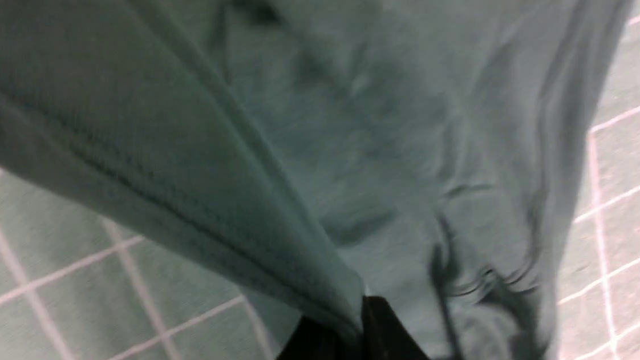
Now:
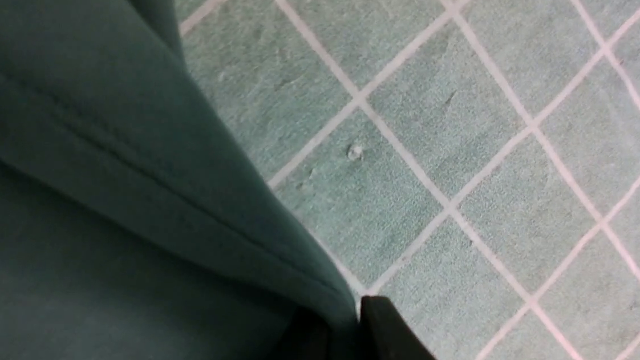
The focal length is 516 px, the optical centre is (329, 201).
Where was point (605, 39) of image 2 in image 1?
out of view
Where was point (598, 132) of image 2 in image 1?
out of view
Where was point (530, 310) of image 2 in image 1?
out of view
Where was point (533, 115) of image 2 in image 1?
out of view
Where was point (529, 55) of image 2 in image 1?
out of view
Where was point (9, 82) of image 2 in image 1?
out of view
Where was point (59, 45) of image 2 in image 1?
out of view
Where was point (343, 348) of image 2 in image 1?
on the gripper
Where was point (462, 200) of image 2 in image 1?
out of view
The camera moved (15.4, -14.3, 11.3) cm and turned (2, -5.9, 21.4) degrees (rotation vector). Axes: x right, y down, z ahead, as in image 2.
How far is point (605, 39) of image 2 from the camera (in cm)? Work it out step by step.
Same point in image 1: out of view, so can't triangulate
Depth ≈ 17.3 cm
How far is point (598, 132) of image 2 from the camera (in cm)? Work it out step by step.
Same point in image 1: out of view, so can't triangulate
Depth ≈ 17.8 cm
